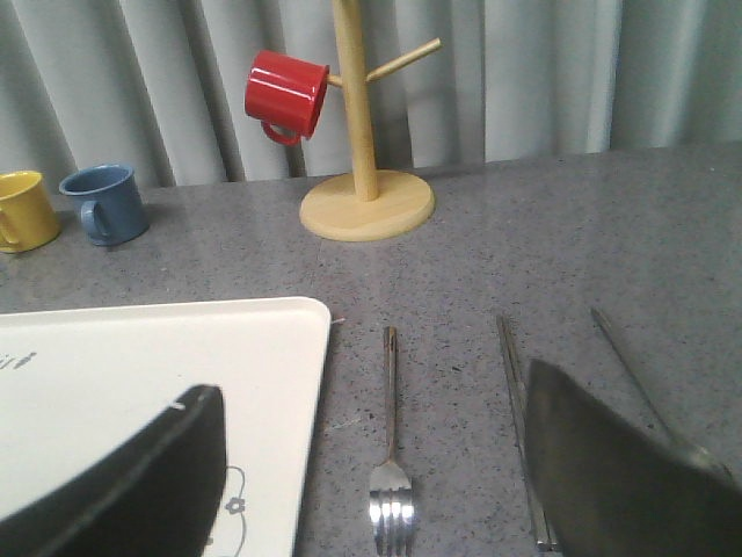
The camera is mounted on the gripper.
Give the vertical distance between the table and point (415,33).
Its height is 152 millimeters.
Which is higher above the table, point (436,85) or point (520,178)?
Point (436,85) is higher.
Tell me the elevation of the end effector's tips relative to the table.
The tips are 201 millimeters up.
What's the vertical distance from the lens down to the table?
The camera is at 291 millimeters.
